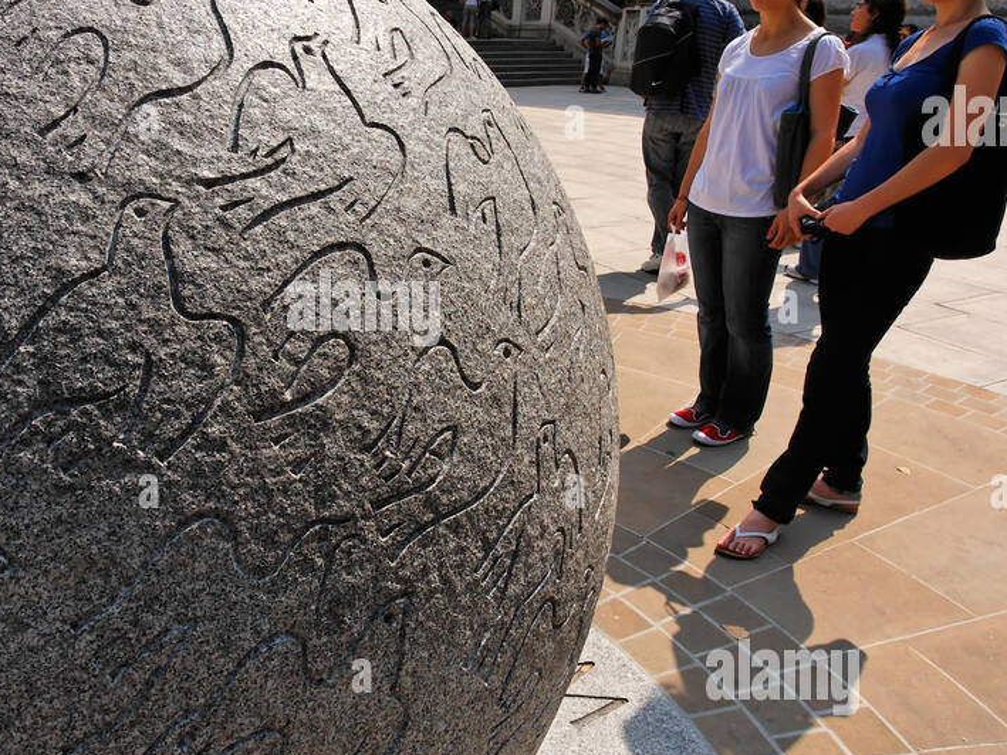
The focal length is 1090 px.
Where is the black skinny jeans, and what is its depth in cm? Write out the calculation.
Location: (844, 364)
Edges: (788, 521), (885, 227)
Size in the image = sqrt((885 - 788)^2 + (521 - 227)^2) = 310 px
Actual size: about 86.2 cm
Distance = focal length * actual size / size in the image = 1090 * 86.2 / 310 = 303.1 cm
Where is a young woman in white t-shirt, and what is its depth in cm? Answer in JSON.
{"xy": [746, 185], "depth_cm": 336.2}
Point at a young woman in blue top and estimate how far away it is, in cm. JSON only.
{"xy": [872, 200], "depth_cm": 275.8}
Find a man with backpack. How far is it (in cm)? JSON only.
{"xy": [679, 81], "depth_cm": 488.1}
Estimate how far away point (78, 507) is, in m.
1.398
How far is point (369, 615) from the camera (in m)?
1.528
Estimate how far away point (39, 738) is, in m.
1.408
